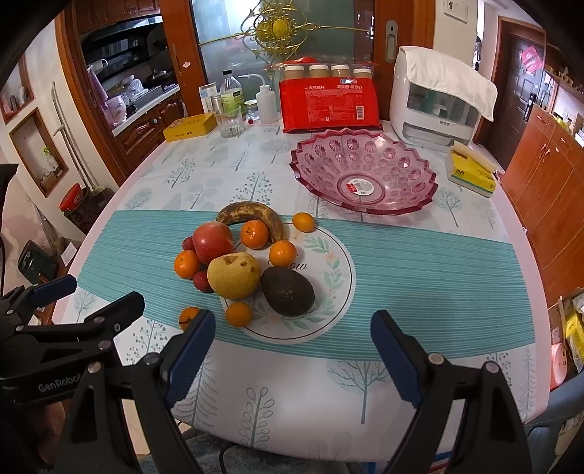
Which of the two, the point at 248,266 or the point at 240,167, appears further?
the point at 240,167

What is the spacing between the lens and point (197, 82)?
61.1 cm

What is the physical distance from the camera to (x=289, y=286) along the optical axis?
0.264 m

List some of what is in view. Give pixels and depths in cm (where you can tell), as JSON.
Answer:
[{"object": "avocado", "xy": [287, 291], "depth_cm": 26.2}, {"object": "loose mandarin", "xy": [189, 316]}, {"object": "pink scalloped glass fruit bowl", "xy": [365, 171]}]

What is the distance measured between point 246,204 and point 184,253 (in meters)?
0.135

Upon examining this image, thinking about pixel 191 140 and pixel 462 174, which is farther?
pixel 191 140

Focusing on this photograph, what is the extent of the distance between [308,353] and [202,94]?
874 mm

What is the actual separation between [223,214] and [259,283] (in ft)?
0.512

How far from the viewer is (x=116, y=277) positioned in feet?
1.116

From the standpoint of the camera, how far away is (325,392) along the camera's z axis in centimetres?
23.1

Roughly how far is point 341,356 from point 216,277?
0.617 feet

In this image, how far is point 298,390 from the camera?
0.769ft

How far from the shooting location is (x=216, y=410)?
220 mm

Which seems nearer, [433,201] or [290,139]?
[433,201]

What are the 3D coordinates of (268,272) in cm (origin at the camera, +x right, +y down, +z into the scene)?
(-3.1, 2.8, 28.7)

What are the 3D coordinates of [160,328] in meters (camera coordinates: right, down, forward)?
(-0.203, 0.120, 0.285)

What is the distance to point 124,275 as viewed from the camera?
1.123ft

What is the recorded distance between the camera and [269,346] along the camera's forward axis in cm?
26.9
